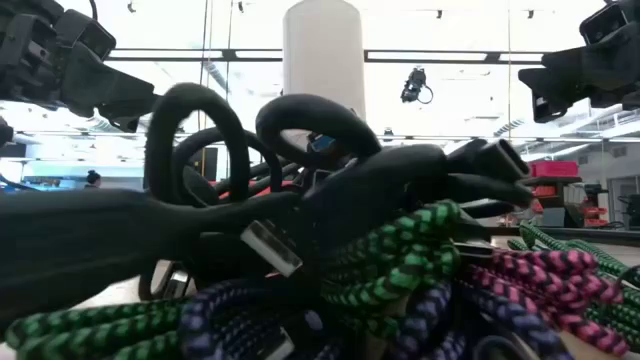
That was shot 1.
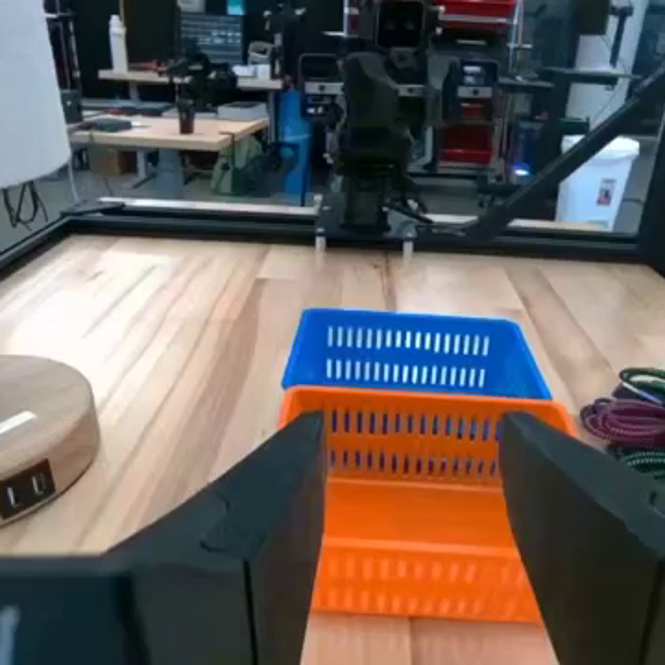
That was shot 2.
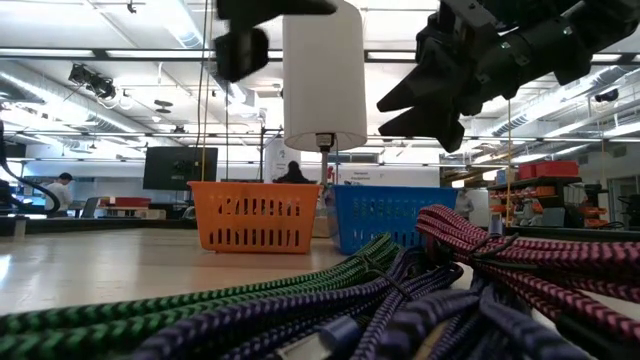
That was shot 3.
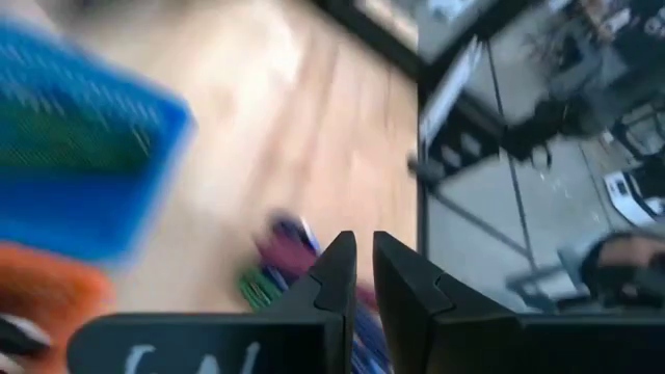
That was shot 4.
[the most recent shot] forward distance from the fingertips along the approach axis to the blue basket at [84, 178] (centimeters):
11.5
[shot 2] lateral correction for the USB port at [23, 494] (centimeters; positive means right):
-18.7
